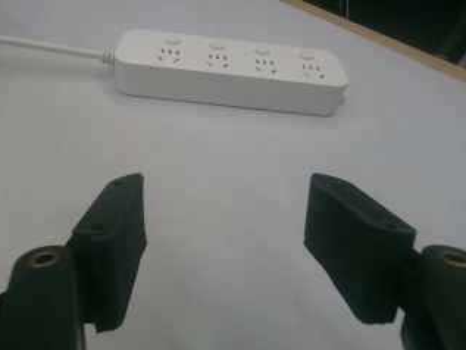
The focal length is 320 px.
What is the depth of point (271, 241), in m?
0.19
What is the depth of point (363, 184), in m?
0.23
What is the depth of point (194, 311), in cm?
15.9
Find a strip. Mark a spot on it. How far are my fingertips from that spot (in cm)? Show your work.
Where the fingertips would meet: at (215, 194), depth: about 11.2 cm
Strip: at (230, 71), depth: about 26.4 cm
Forward = object depth - fingertip depth = 26.4 - 11.2 = 15.2 cm
Right of the fingertips: about 2.4 cm
Down from the fingertips: about -9.3 cm
Total distance = sqrt(forward^2 + right^2 + down^2) = sqrt(15.2^2 + 2.4^2 + (-9.3)^2) = 18.0 cm
